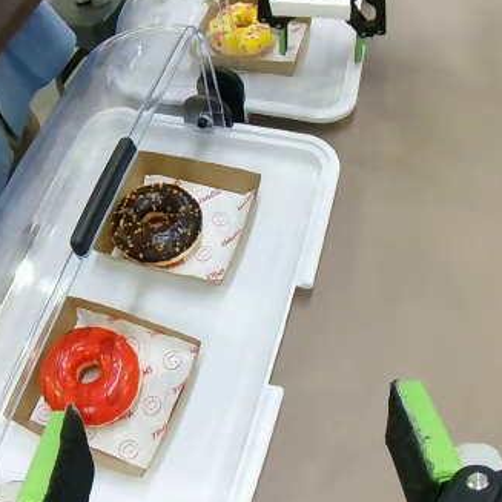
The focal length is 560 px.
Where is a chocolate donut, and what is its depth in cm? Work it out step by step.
Position in the image: (158, 217)
Edges: (112, 224), (201, 224)
Size in pixels = 201 - 112 = 89 px
Physical size ≈ 9.1 cm
Distance = focal length * physical size / size in pixels = 560 * 9.1 / 89 = 57.3 cm
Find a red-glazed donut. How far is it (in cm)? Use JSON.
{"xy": [103, 398], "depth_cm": 46.0}
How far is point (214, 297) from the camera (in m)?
0.528
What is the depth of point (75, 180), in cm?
60.9
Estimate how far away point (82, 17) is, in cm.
167.3
